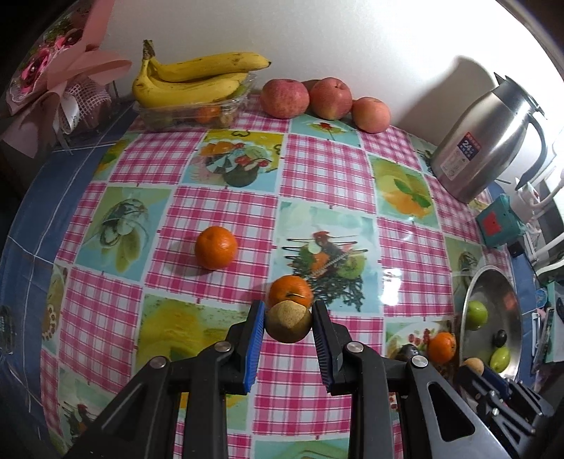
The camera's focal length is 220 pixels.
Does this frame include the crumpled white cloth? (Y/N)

N

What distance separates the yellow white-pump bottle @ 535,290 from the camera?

No yellow white-pump bottle in view

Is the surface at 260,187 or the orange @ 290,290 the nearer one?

The orange @ 290,290

